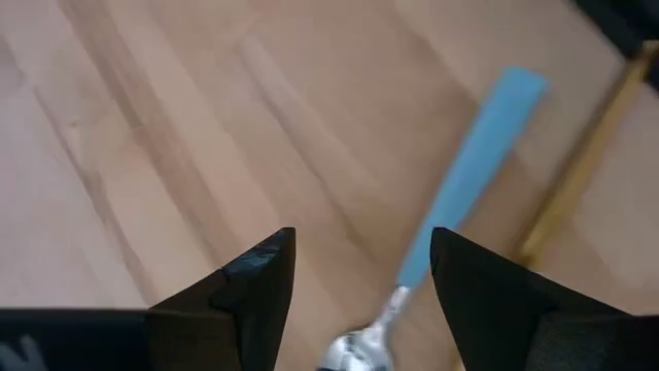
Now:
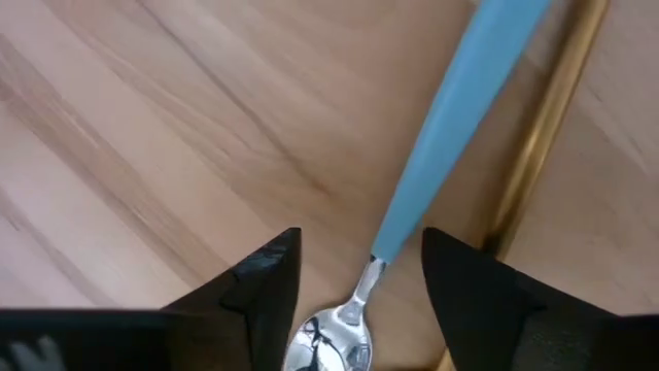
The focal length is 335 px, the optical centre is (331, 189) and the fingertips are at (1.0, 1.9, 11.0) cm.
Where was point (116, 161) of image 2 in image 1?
[203, 191]
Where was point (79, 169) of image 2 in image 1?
[173, 192]
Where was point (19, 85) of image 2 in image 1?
[146, 116]
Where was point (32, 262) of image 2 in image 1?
[112, 263]
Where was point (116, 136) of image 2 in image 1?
[209, 172]
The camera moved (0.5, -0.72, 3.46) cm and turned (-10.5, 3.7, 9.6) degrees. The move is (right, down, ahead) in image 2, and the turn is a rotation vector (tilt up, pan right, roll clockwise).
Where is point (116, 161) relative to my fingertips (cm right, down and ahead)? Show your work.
Same point in image 1: (203, 191)
Lens distortion: small
Without the rotation = (203, 191) rotated by (10.5, -3.7, -9.6) degrees = (173, 153)
Parallax in x = 173 - 116 = 57 px
Pixels from centre = 173 - 331 = -158 px
Depth = (focal length * move right - pixels from centre * move ahead) / parallax = (335 * 0.5 - (-158) * 3.46) / 57 = (167.5 - (-546.68)) / 57 = 714.18 / 57 = 12.5 cm
Right of the camera = (x - centre x) * depth / focal length = (116 - 331) * 12.5 / 335 = -8.0 cm
Down from the camera = (y - centre y) * depth / focal length = (161 - 189) * 12.5 / 335 = -1.0 cm
From the fingertips = (right, down, depth) - fingertips = (-8.0, -1.0, 12.5) - (1.0, 1.9, 11.0) = (-9.0, -2.9, 1.5) cm
Is that point where the fingertips would close? no
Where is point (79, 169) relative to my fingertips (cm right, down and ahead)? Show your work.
Same point in image 1: (173, 192)
Lens distortion: small
Without the rotation = (173, 192) rotated by (10.5, -3.7, -9.6) degrees = (142, 159)
Parallax in x = 142 - 79 = 63 px
Pixels from centre = 142 - 331 = -189 px
Depth = (focal length * move right - pixels from centre * move ahead) / parallax = (335 * 0.5 - (-189) * 3.46) / 63 = (167.5 - (-653.94)) / 63 = 821.44 / 63 = 13.0 cm
Right of the camera = (x - centre x) * depth / focal length = (79 - 331) * 13.0 / 335 = -9.8 cm
Down from the camera = (y - centre y) * depth / focal length = (169 - 189) * 13.0 / 335 = -0.8 cm
From the fingertips = (right, down, depth) - fingertips = (-9.8, -0.8, 13.0) - (1.0, 1.9, 11.0) = (-10.8, -2.7, 2.0) cm
Is that point where the fingertips would close? no
